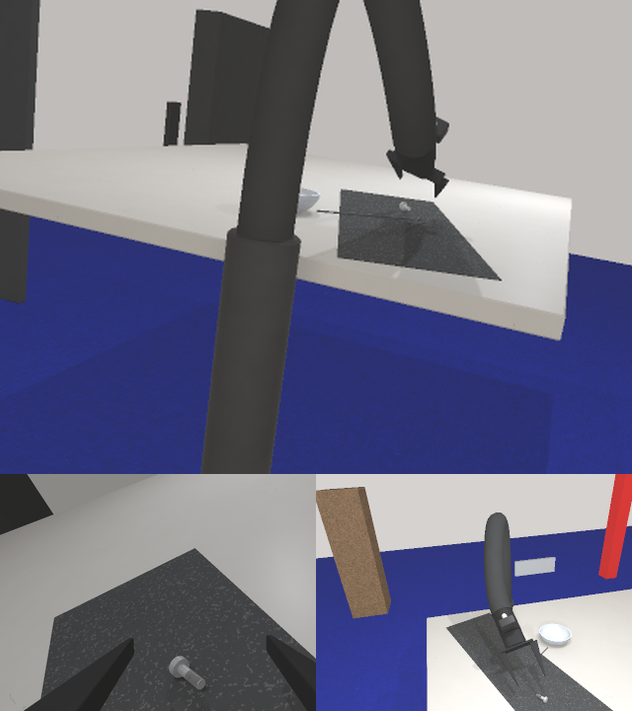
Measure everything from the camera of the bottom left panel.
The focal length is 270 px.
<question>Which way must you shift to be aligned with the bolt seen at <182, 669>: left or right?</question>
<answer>Left.</answer>
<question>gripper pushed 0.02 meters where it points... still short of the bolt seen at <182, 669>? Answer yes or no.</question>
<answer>Yes.</answer>
